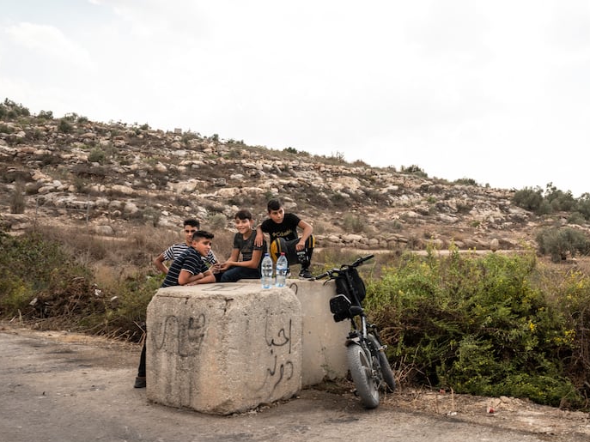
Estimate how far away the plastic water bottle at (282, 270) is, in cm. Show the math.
Edges: (283, 252), (282, 287)
True size ≈ 35.6 cm
Apparent size = √((283 - 282)² + (287 - 252)²) = 35 px
Focal length ≈ 580 px
Depth = focal length · true size / apparent size = 580 · 35.6 / 35 = 589.9 cm
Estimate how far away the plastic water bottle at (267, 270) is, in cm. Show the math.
Edges: (267, 252), (267, 288)
True size ≈ 35.6 cm
Apparent size = 288 - 252 = 36 px
Depth = focal length · true size / apparent size = 580 · 35.6 / 36 = 573.6 cm
